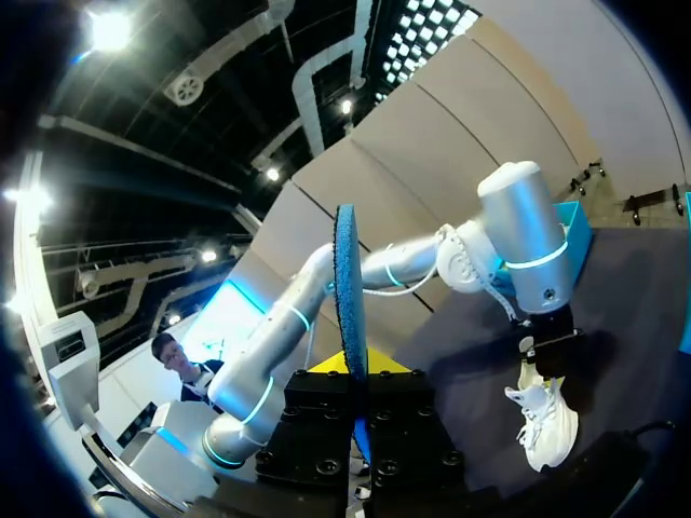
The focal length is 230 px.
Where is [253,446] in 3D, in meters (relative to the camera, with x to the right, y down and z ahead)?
(-0.213, 0.358, 0.305)

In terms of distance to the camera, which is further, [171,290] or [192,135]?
[171,290]

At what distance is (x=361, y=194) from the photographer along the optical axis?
1739 mm

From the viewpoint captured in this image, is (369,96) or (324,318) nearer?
(324,318)

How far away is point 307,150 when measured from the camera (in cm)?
517.4

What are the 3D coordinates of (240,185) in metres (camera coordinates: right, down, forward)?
(-3.049, -2.029, 4.918)

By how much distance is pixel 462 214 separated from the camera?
1.879 meters

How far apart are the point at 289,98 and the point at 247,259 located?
4.266 meters

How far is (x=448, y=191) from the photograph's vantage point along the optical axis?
72.02 inches

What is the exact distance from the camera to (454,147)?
1682mm

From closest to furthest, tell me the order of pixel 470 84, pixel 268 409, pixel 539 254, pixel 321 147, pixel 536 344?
pixel 539 254
pixel 536 344
pixel 268 409
pixel 470 84
pixel 321 147

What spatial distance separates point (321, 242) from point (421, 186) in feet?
3.234

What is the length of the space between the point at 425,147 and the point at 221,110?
3874 mm

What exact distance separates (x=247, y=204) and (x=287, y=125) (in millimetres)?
2300

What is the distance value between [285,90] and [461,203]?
4.426 meters

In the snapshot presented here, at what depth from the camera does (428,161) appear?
1.765 metres

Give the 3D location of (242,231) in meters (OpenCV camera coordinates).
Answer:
(-3.267, -0.934, 5.628)

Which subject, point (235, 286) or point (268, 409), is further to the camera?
point (235, 286)

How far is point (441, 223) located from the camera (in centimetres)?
194.2

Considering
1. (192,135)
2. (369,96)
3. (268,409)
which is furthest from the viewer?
(369,96)

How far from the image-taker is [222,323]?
69.11 inches

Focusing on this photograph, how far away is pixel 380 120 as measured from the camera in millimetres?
1688

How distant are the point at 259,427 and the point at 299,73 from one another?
5.182 metres
